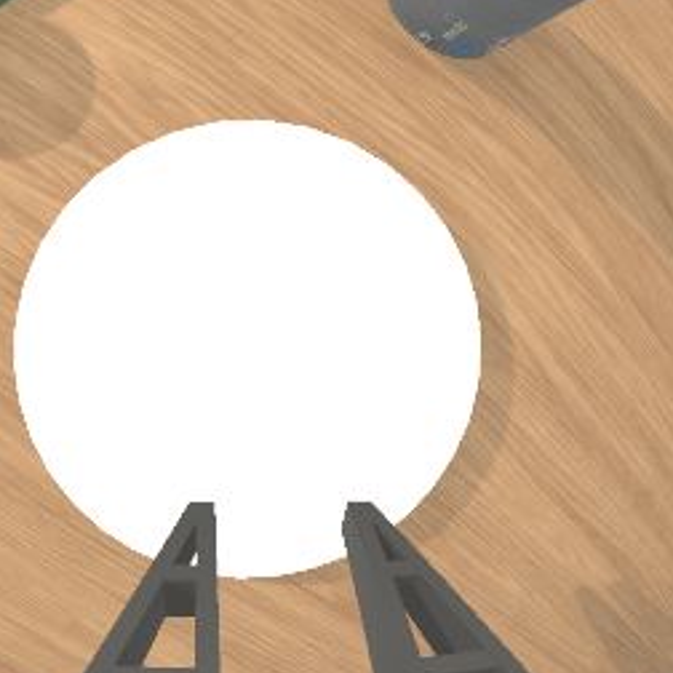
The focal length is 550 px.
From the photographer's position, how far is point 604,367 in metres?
0.298

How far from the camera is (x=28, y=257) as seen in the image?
0.732ft

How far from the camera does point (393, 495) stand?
26.1 cm

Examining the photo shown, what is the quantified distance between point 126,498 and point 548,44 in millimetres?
317

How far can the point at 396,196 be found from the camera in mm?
233

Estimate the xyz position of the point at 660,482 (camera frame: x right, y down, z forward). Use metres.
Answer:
(0.225, 0.085, 0.326)

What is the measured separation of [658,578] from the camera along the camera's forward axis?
34.7 centimetres

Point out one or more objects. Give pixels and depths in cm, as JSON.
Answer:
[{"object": "plate", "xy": [247, 343], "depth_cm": 24.8}]

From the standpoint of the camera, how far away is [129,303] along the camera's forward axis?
233 millimetres

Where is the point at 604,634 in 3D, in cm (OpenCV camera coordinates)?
(21.7, 20.6, 34.7)

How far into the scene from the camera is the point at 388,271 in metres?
0.250

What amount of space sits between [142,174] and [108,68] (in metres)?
0.061

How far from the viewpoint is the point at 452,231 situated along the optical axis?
264 mm
